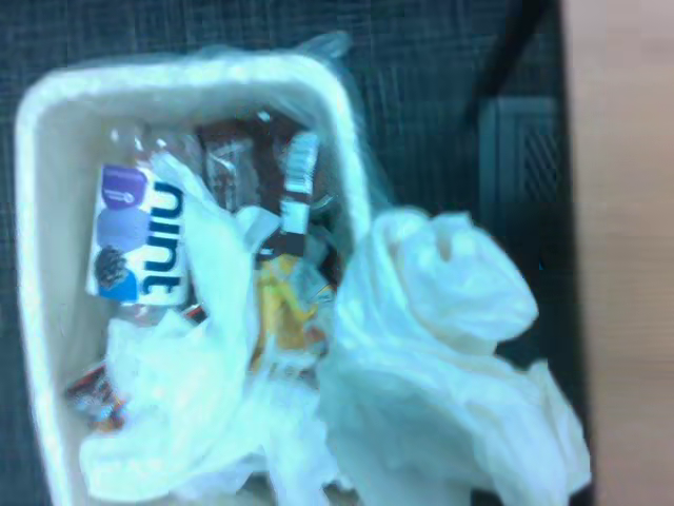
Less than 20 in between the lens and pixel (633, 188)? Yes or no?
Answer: Yes.
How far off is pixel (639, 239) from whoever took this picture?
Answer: 11.5 in.
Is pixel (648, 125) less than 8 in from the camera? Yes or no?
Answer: No.
